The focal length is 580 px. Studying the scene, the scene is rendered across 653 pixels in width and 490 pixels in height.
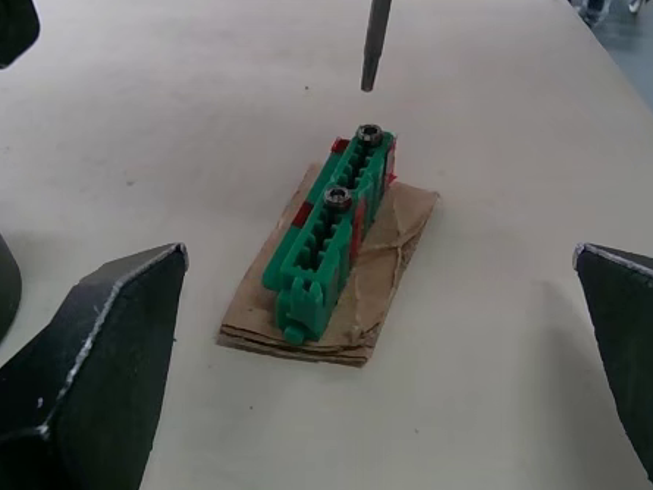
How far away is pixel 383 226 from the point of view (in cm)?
11.9

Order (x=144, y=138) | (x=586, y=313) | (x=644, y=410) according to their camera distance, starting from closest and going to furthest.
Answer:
(x=644, y=410)
(x=586, y=313)
(x=144, y=138)

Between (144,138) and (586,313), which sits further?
(144,138)

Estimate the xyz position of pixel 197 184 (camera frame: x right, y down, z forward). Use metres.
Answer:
(-0.030, -0.014, 0.137)

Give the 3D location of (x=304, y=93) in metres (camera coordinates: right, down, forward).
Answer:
(-0.006, -0.043, 0.165)

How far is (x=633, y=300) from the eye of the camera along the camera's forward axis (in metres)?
0.082

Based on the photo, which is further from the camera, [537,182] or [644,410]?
[537,182]

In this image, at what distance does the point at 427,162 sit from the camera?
0.143 meters

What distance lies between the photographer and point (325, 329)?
10.2 centimetres

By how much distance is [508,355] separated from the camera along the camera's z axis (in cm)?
10.3

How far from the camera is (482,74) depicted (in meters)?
0.173

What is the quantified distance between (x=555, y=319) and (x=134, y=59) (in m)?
0.144

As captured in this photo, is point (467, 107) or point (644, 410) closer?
point (644, 410)

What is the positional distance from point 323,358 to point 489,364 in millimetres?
29

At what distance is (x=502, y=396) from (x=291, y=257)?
1.67 inches

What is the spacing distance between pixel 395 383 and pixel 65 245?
0.245ft

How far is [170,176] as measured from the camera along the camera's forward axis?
0.455 feet

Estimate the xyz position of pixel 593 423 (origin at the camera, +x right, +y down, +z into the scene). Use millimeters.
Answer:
(43, 29, 94)

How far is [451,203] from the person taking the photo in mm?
132

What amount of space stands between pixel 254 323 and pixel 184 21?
0.136 m

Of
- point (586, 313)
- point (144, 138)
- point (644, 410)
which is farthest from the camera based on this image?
point (144, 138)

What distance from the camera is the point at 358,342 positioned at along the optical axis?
0.332 ft
